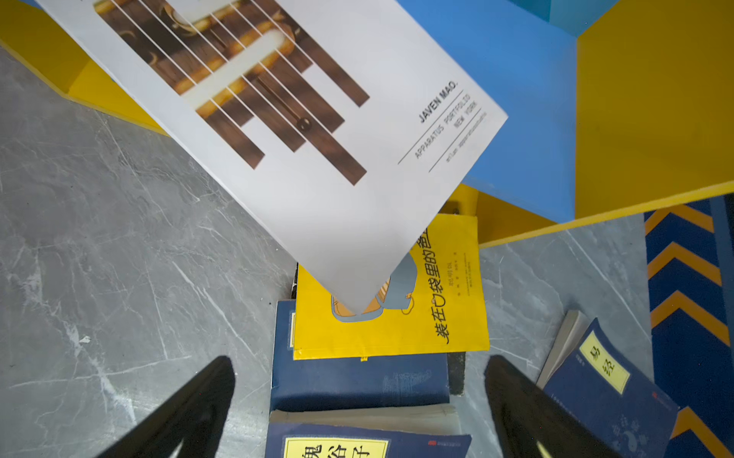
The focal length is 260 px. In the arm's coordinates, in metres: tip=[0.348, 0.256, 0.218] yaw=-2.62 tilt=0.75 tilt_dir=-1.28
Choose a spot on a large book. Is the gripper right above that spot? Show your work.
Large book: pixel (314, 99)
Where the gripper would land: (320, 323)
Offset right in the image ≈ -0.018 m
Offset up in the image ≈ 0.133 m
Image right, in the arm's axes = (cos(yaw), sin(yaw)) = (cos(-2.62), sin(-2.62)) = (-0.867, -0.498)
Image up, in the arm's axes = (-sin(yaw), cos(yaw)) = (0.498, -0.867)
Move = offset right × image right + offset up × image up = -0.018 × (-0.867, -0.498) + 0.133 × (0.498, -0.867) = (0.082, -0.106) m
Target = tip + move = (0.348, 0.256) + (0.082, -0.106) = (0.430, 0.150) m
Length of the move = √(0.082² + (-0.106)²) = 0.134 m
Lined up (within 0.02 m)? 0.134 ≥ 0.02, so no
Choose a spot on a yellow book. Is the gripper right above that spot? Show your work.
Yellow book: pixel (424, 313)
Where the gripper would land: (320, 323)
Offset right in the image ≈ 0.110 m
Offset up in the image ≈ 0.006 m
Image right, in the arm's axes = (cos(yaw), sin(yaw)) = (cos(-2.62), sin(-2.62)) = (-0.867, -0.498)
Image up, in the arm's axes = (-sin(yaw), cos(yaw)) = (0.498, -0.867)
Move = offset right × image right + offset up × image up = 0.110 × (-0.867, -0.498) + 0.006 × (0.498, -0.867) = (-0.092, -0.060) m
Target = tip + move = (0.348, 0.256) + (-0.092, -0.060) = (0.256, 0.196) m
Length of the move = √((-0.092)² + (-0.060)²) = 0.110 m
Lined up (within 0.02 m)? 0.110 ≥ 0.02, so no
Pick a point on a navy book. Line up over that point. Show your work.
Navy book: pixel (403, 380)
Where the gripper would land: (320, 323)
Offset right in the image ≈ 0.089 m
Offset up in the image ≈ -0.057 m
Image right, in the arm's axes = (cos(yaw), sin(yaw)) = (cos(-2.62), sin(-2.62)) = (-0.867, -0.498)
Image up, in the arm's axes = (-sin(yaw), cos(yaw)) = (0.498, -0.867)
Move = offset right × image right + offset up × image up = 0.089 × (-0.867, -0.498) + (-0.057) × (0.498, -0.867) = (-0.106, 0.005) m
Target = tip + move = (0.348, 0.256) + (-0.106, 0.005) = (0.242, 0.261) m
Length of the move = √((-0.106)² + 0.005²) = 0.106 m
Already lined up (within 0.02 m)? 0.106 ≥ 0.02, so no
